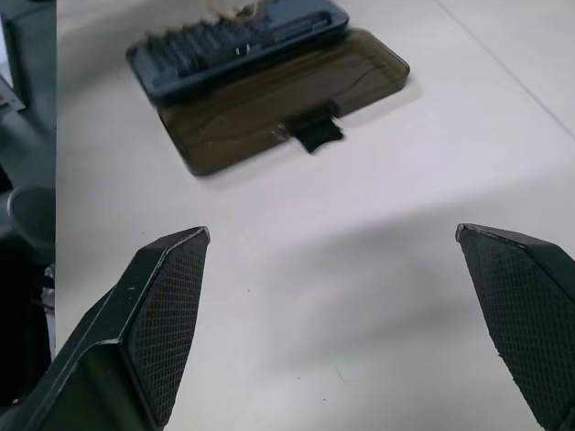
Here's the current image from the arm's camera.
1. Need to know the nearer one: the spot at 43,256 or the spot at 550,385.
spot at 550,385
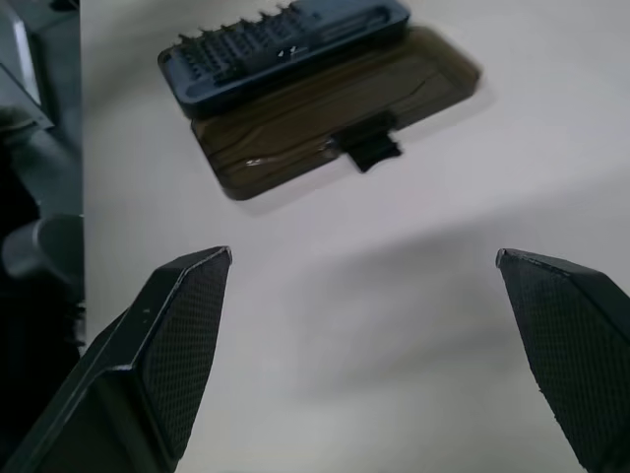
2. Need to know the nearer one: the spot at 606,384 or the spot at 247,156.
spot at 606,384
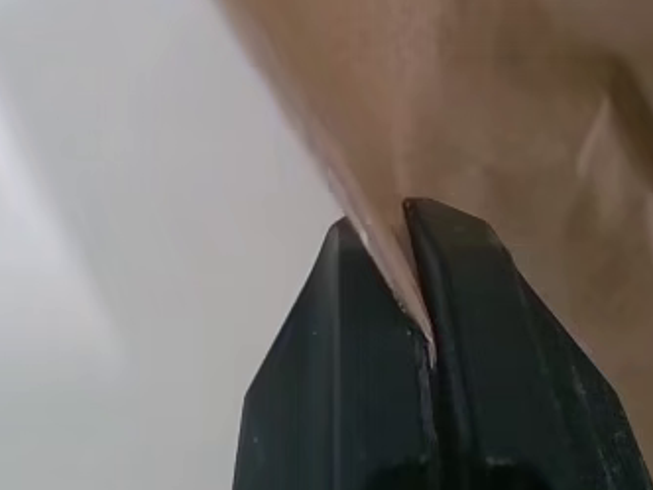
3. Need to know the nearer one: the spot at 280,384 or the spot at 573,99.
spot at 280,384
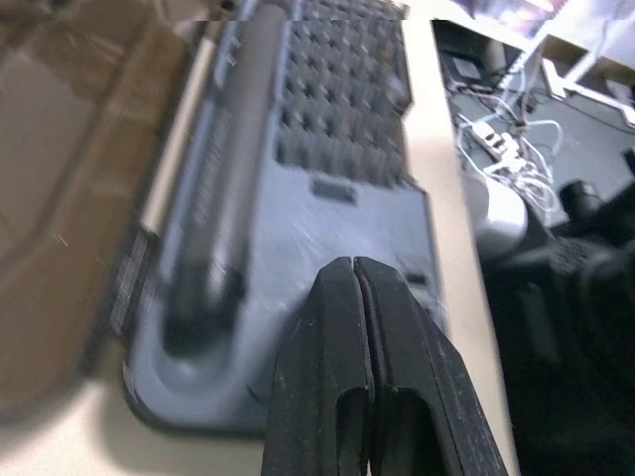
4. Need to know the nearer one: the spot at 56,291 or the spot at 383,241.
spot at 56,291
